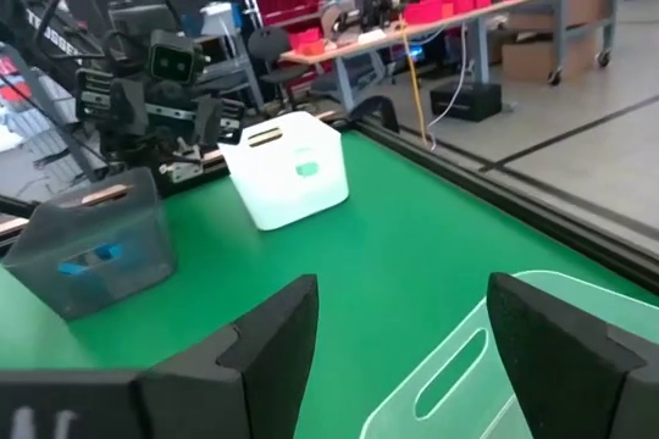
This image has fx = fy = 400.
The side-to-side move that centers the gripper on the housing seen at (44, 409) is 3.9 cm to the left.
